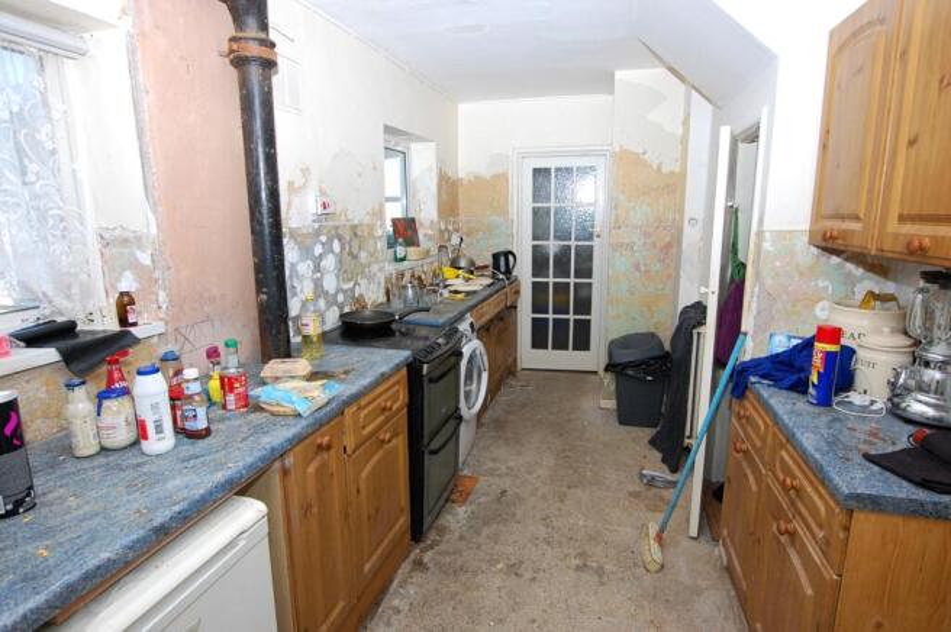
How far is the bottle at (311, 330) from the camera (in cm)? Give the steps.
Endpoints: (309, 292), (314, 359)
Physical span ≈ 27.6 cm
Span in the image = √((314 - 309)² + (359 - 292)²) = 67 px
Focal length ≈ 500 px
Distance from the camera = focal length × physical span / span in the image = 500 × 27.6 / 67 = 206.0 cm
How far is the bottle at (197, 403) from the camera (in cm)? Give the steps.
Endpoints: (192, 368), (197, 438)
Physical span ≈ 18.3 cm
Span in the image = √((197 - 192)² + (438 - 368)²) = 70 px
Distance from the camera = focal length × physical span / span in the image = 500 × 18.3 / 70 = 130.7 cm
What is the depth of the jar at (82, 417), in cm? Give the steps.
Endpoints: (76, 377), (85, 457)
Physical span ≈ 19.7 cm
Span in the image = √((85 - 76)² + (457 - 377)²) = 81 px
Distance from the camera = focal length × physical span / span in the image = 500 × 19.7 / 81 = 121.6 cm
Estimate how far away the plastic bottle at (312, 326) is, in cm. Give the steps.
Endpoints: (309, 293), (312, 360)
Physical span ≈ 27.6 cm
Span in the image = √((312 - 309)² + (360 - 293)²) = 67 px
Distance from the camera = focal length × physical span / span in the image = 500 × 27.6 / 67 = 206.0 cm
